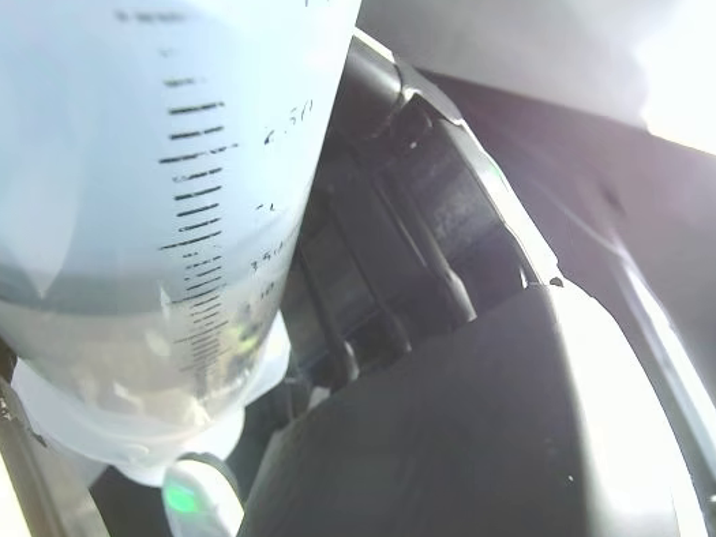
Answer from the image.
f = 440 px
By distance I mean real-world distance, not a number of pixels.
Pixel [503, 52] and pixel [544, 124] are 7.1 centimetres apart.
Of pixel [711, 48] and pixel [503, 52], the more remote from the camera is pixel [503, 52].
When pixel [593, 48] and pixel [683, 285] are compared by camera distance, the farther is pixel [683, 285].
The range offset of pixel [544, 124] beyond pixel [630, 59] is 5.3 centimetres.
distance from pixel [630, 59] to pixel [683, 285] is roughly 20.8 centimetres
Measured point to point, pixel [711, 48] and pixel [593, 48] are 7.8 centimetres apart.
